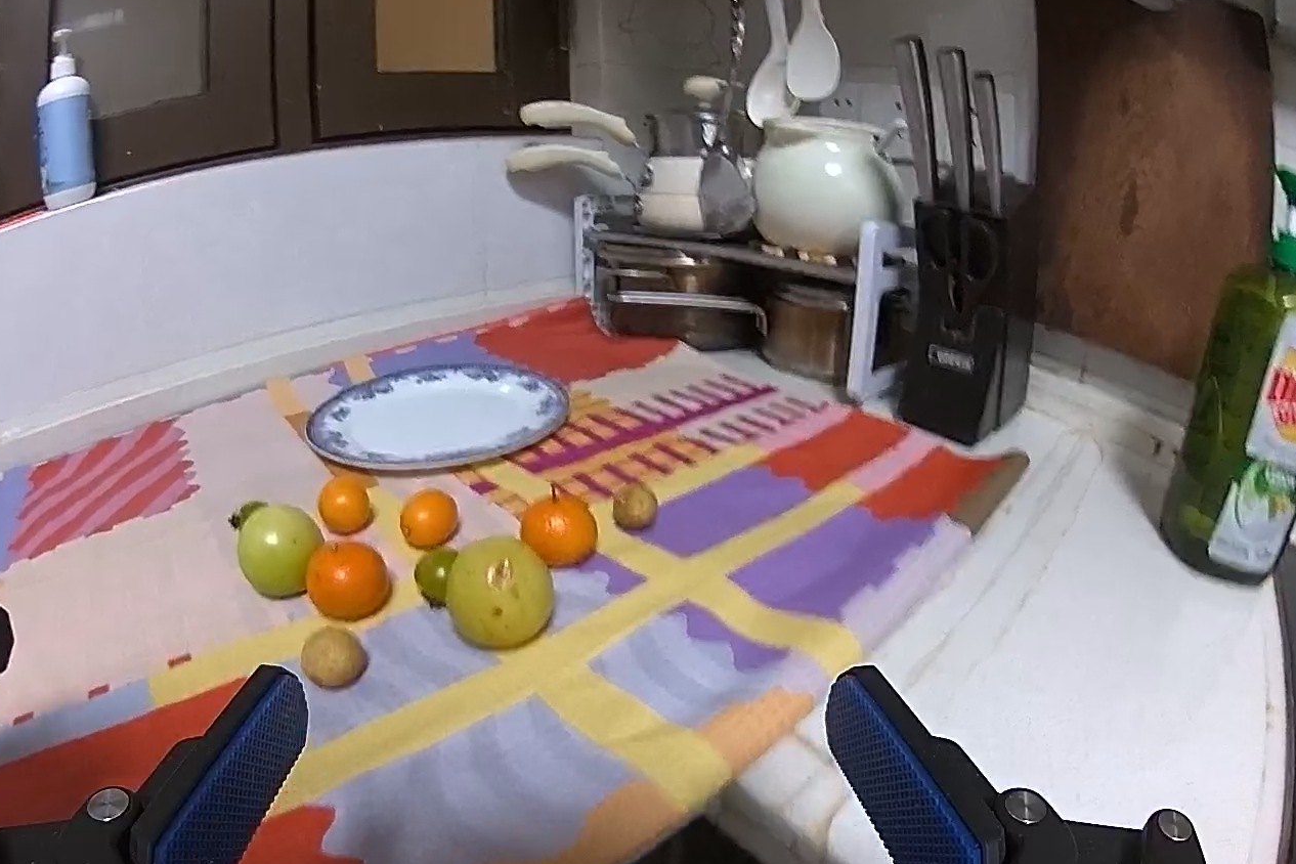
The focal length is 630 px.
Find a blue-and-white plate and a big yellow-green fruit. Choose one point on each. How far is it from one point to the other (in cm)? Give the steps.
Blue-and-white plate: pixel (435, 418), depth ~ 52.6 cm
Big yellow-green fruit: pixel (498, 598), depth ~ 25.8 cm
Difference in the image plane ~ 13.2 cm
Depth difference = 52.6 - 25.8 = 26.8 cm
Distance = sqrt(difference in the image plane**2 + depth difference**2) = sqrt(13.2**2 + 26.8**2) = 29.9 cm
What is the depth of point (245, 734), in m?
0.08
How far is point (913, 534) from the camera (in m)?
0.31
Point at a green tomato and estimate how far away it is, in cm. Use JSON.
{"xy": [276, 537], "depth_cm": 30.1}
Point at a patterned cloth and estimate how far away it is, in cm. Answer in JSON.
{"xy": [464, 791], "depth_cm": 20.2}
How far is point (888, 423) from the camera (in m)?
0.50
